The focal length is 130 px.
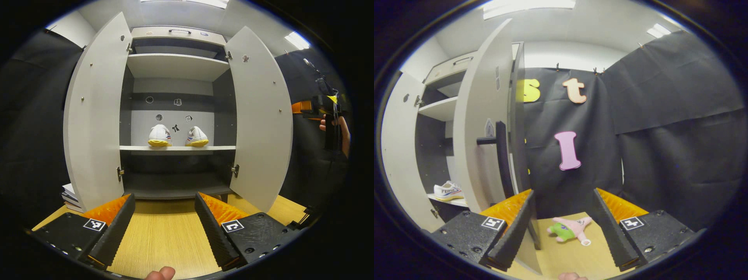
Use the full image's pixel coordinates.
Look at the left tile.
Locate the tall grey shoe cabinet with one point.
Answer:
(177,35)

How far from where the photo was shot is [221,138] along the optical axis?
643 millimetres

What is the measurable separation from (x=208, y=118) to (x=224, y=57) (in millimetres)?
427

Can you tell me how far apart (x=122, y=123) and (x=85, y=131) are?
271 millimetres

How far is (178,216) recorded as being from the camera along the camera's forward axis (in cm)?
45.9

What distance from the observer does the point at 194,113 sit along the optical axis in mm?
707

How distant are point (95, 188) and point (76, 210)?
33.7 cm

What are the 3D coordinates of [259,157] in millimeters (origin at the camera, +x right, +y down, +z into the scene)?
(242, 62, 357)

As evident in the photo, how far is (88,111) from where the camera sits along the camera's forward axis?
7.62 inches

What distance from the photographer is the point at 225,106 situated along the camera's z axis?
0.580 metres

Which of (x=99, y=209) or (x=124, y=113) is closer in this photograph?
(x=99, y=209)

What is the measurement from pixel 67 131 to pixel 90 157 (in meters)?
0.097

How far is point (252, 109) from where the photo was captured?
389 mm

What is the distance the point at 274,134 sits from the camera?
0.971 ft

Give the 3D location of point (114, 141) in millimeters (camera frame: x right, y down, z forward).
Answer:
(-231, 5, 348)

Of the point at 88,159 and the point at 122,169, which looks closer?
the point at 88,159

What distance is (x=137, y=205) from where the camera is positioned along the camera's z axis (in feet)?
1.633

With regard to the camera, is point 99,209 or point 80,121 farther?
point 80,121
